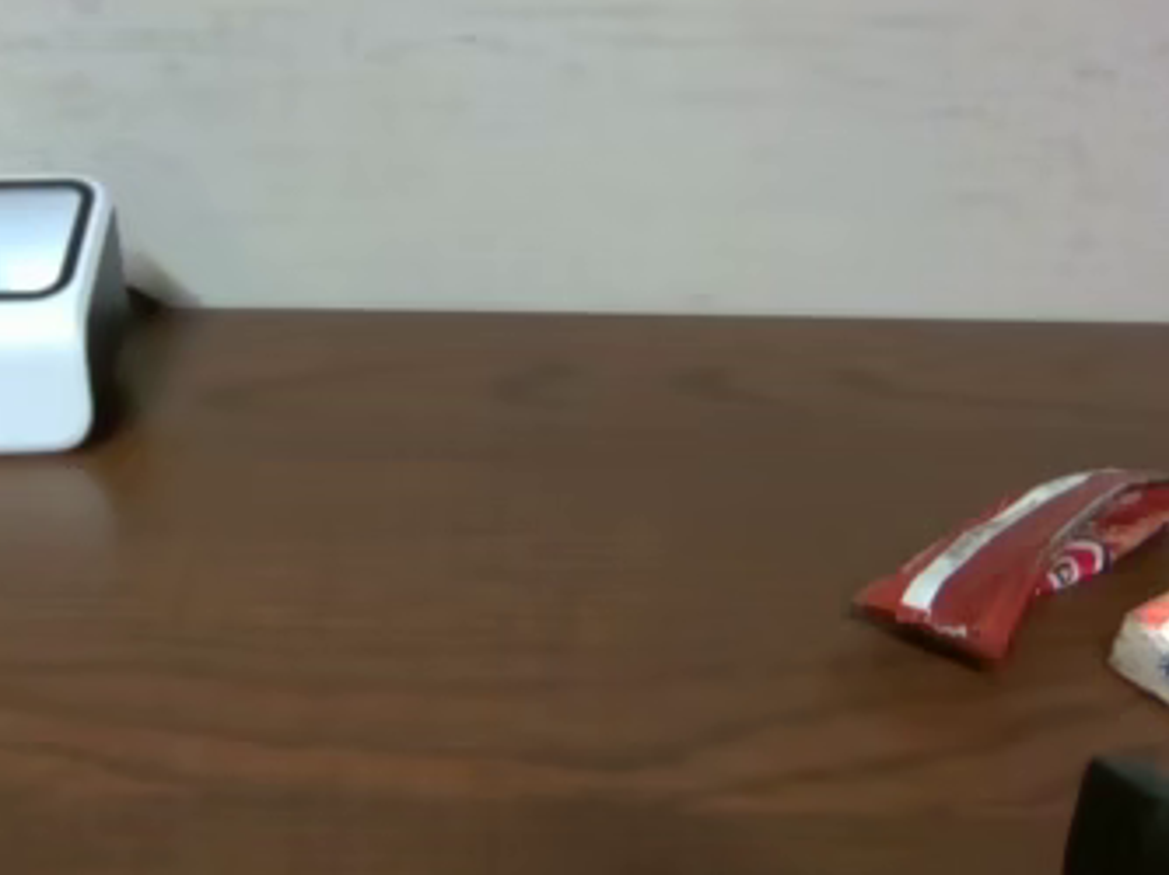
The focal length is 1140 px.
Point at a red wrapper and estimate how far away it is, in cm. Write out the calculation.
Pixel: (1048, 540)
Opposite edges: (1015, 499), (1069, 585)
Size in the image = √((1069 - 1015)² + (585 - 499)²) = 102 px
Actual size ≈ 3.4 cm
Depth = focal length · actual size / size in the image = 1140 · 3.4 / 102 = 38.0 cm
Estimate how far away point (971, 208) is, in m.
0.569
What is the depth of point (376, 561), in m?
0.422
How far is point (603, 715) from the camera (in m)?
0.352
